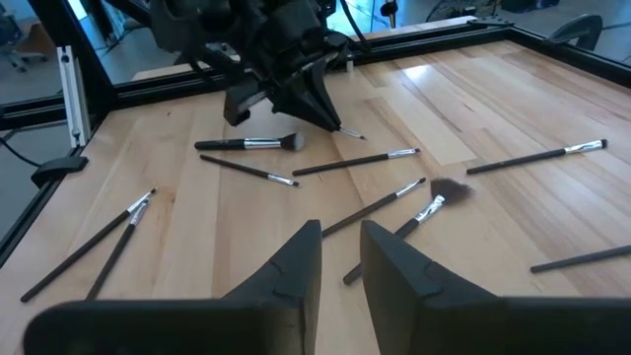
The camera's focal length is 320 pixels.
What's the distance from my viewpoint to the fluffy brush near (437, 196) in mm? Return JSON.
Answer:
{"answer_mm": 289}
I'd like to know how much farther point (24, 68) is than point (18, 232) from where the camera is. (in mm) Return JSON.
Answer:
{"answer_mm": 3156}
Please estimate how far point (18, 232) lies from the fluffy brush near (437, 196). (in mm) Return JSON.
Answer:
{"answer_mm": 414}
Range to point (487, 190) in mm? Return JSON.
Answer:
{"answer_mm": 294}
